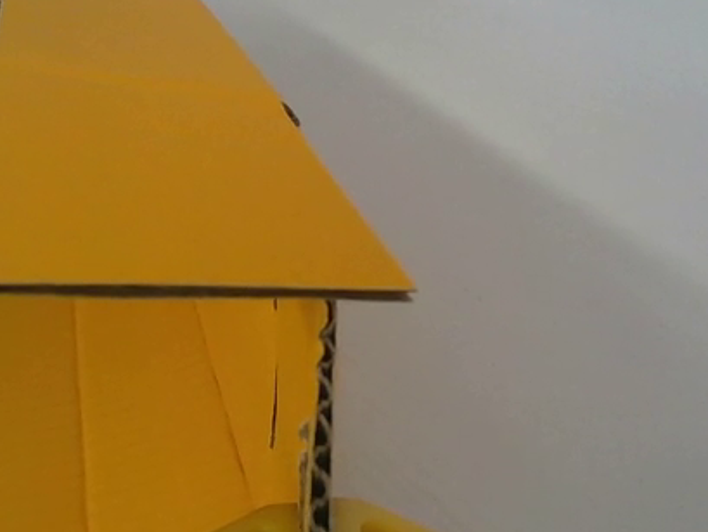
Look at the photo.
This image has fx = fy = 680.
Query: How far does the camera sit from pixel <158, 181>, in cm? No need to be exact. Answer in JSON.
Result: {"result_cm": 9}
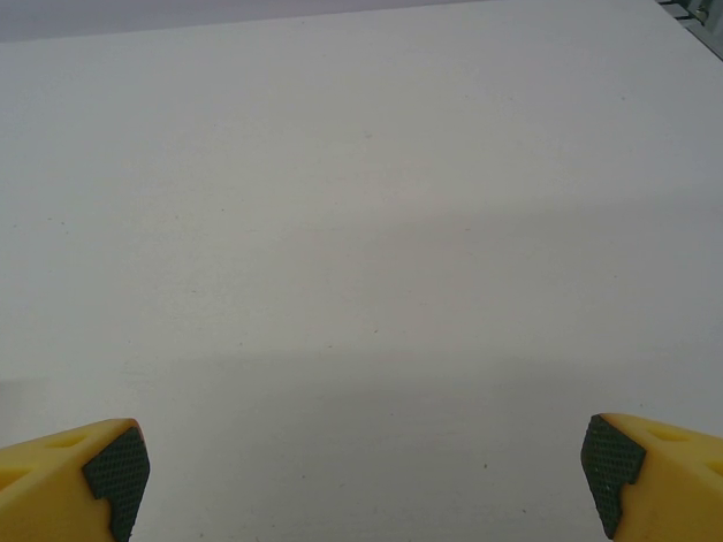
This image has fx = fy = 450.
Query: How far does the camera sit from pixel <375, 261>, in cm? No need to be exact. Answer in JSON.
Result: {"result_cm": 19}
